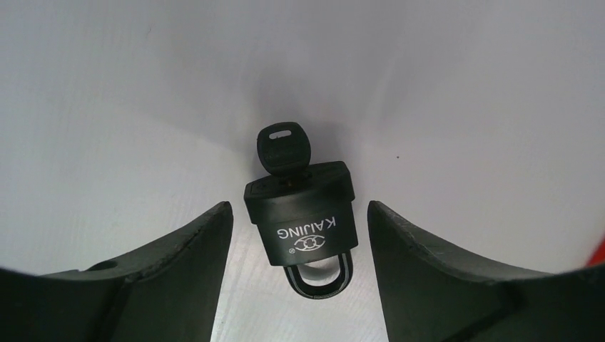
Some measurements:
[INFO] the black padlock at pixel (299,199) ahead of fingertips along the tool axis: 0.5 centimeters
